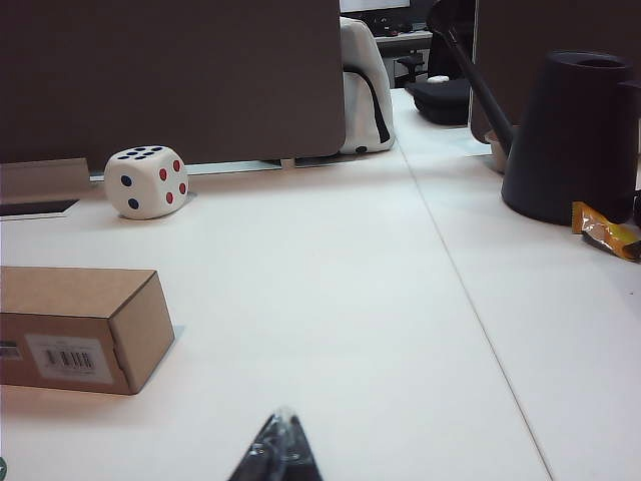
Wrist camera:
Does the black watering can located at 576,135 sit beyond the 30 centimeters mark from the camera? Yes.
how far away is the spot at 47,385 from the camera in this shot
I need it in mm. 339
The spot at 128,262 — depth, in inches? 20.3
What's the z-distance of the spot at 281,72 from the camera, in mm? 683
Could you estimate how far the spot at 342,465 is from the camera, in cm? 26.5
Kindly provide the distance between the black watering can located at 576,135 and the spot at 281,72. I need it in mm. 411
